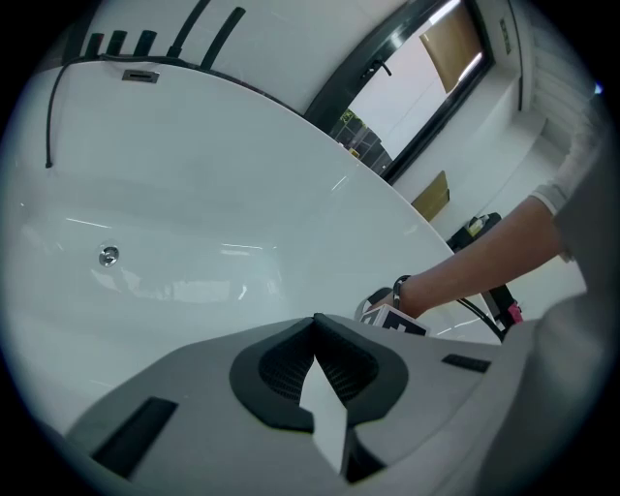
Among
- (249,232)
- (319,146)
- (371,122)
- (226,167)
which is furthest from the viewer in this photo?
(371,122)

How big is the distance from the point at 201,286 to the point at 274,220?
29.5 centimetres

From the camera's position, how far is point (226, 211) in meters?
0.382

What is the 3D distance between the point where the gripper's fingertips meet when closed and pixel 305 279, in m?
0.359

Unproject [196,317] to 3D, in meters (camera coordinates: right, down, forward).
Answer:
(-0.302, 0.187, 0.303)

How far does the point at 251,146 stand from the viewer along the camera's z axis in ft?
1.007

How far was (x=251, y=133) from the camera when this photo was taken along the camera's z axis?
0.285 m

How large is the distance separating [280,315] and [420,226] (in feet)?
1.523

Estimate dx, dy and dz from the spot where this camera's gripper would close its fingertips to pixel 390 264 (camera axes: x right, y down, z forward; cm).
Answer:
(19.2, -0.6, 23.1)

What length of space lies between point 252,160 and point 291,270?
353 millimetres

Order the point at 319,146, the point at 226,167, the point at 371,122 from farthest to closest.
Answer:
the point at 371,122 → the point at 319,146 → the point at 226,167

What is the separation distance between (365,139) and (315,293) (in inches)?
41.41

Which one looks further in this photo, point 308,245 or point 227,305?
point 308,245

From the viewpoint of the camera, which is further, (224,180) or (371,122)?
(371,122)

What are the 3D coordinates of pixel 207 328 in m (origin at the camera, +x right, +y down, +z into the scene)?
(-0.270, 0.217, 0.305)

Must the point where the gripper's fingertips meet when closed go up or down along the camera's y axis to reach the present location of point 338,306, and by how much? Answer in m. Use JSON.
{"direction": "down", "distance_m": 0.119}

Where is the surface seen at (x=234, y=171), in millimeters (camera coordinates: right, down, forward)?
(-198, -192, 330)

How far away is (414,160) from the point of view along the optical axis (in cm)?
100.3

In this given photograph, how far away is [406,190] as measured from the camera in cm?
108.8

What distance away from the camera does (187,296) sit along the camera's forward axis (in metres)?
0.313

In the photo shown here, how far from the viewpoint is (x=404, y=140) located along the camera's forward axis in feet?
2.970

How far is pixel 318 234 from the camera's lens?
47.4 cm

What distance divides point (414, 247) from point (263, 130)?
18.18 inches

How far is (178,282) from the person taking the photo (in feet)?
1.027

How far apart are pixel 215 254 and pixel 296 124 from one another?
437 millimetres

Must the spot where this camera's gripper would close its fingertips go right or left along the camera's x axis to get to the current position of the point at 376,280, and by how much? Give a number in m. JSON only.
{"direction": "right", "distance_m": 0.160}

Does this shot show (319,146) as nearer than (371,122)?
Yes
